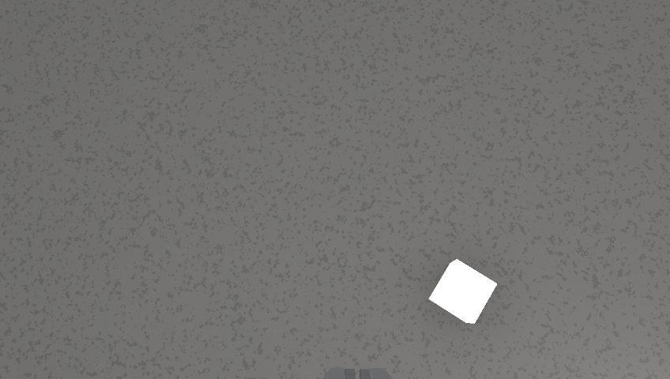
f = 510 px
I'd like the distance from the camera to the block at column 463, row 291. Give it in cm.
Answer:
33.0
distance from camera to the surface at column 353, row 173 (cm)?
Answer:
38.4
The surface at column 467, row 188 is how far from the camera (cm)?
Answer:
37.6
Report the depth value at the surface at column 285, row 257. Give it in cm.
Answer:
37.2
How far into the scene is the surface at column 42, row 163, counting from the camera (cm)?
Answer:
40.2
